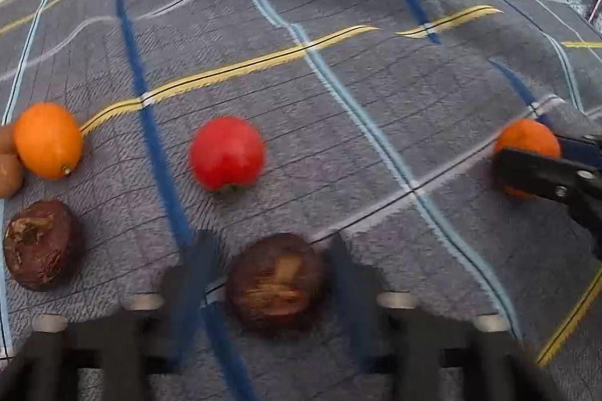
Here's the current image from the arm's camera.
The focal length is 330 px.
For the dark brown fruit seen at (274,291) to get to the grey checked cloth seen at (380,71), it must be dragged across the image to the right.
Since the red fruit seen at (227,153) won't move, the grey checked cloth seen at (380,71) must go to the left in the image to meet it.
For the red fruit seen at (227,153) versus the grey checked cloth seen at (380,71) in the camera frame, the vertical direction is down.
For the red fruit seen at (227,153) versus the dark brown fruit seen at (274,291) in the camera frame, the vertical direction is up.
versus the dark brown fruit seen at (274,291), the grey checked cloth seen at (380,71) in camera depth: farther
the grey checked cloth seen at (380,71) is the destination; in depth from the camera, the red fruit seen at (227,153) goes farther
